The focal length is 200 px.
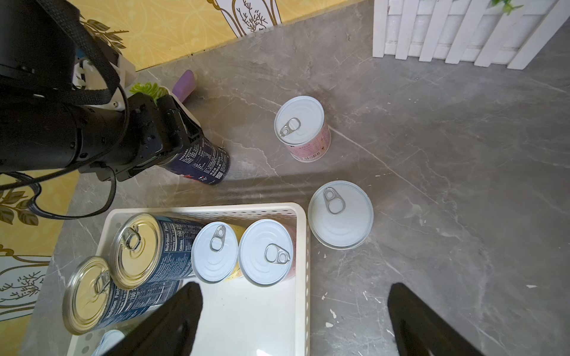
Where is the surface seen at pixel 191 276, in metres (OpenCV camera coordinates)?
(-0.158, 0.145, 0.317)

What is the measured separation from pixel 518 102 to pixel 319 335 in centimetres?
39.0

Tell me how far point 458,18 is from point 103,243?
1.933 ft

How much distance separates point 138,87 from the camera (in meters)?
0.342

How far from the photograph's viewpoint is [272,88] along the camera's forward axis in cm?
40.8

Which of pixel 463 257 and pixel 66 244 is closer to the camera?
pixel 463 257

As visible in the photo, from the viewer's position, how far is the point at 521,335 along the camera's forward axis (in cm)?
20.7

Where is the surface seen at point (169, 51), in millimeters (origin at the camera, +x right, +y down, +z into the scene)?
(-336, -329, 552)

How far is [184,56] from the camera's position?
21.18 inches

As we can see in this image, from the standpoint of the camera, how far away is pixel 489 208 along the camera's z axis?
0.801 ft

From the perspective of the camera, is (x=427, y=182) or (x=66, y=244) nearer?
(x=427, y=182)

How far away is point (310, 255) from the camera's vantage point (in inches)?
11.51

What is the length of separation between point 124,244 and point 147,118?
162mm

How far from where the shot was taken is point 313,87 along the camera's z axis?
1.236 feet

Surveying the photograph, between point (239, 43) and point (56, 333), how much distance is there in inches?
27.26

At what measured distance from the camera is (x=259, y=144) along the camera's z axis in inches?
14.89

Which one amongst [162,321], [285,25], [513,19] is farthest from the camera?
[285,25]

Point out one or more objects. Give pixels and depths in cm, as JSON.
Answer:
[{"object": "dark-labelled can", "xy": [204, 161], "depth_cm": 31.5}, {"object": "white perforated basket", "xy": [304, 277], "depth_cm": 20.9}, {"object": "pink can", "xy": [301, 128], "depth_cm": 28.8}]
